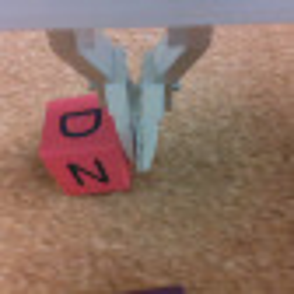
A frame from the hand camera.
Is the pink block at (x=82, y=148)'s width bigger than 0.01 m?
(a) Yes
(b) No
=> (a) Yes
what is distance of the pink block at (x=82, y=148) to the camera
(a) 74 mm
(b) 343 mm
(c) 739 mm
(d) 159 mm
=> (d) 159 mm
